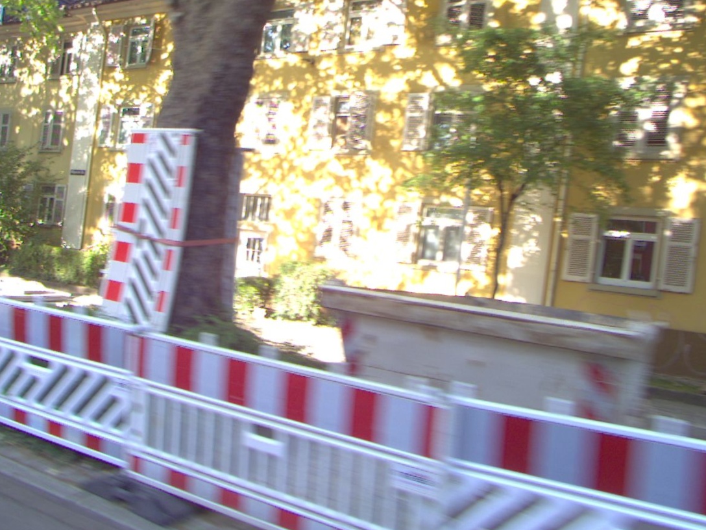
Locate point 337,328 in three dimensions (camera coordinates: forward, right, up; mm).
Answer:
(4195, -105, -402)

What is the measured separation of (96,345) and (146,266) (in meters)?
2.25

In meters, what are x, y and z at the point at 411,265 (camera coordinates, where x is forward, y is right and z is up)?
(17.52, 1.56, -0.03)

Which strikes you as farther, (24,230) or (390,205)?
(24,230)

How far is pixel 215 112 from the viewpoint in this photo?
6.25 m

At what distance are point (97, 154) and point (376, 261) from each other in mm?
12049

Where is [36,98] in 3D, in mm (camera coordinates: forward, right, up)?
(25687, -13169, 6671)

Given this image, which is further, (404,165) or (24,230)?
(24,230)

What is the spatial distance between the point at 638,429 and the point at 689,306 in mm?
11727

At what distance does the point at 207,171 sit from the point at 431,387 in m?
3.42

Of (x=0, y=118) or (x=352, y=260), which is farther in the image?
(x=0, y=118)

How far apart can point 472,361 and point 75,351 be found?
263 cm

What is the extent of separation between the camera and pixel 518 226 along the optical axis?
16.4 metres

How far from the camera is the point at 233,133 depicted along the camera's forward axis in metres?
6.49

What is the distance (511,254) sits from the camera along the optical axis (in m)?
16.5

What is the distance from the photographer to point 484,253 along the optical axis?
16.7 metres

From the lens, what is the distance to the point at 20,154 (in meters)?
25.7

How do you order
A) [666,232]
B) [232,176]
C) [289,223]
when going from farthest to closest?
[289,223] > [666,232] > [232,176]

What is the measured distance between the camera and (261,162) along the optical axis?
1998 cm

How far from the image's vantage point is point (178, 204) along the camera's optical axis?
6.14 m

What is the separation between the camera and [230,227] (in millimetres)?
7114

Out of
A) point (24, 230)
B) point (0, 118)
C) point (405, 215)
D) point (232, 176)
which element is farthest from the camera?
point (0, 118)

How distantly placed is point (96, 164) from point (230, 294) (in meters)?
18.4
